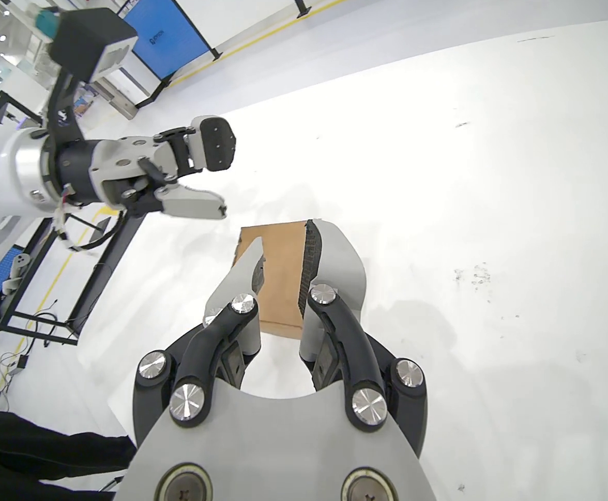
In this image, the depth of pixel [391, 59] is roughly 4.6 ft.
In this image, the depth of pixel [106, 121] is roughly 10.6 ft.
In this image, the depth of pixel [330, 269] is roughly 0.3 ft.
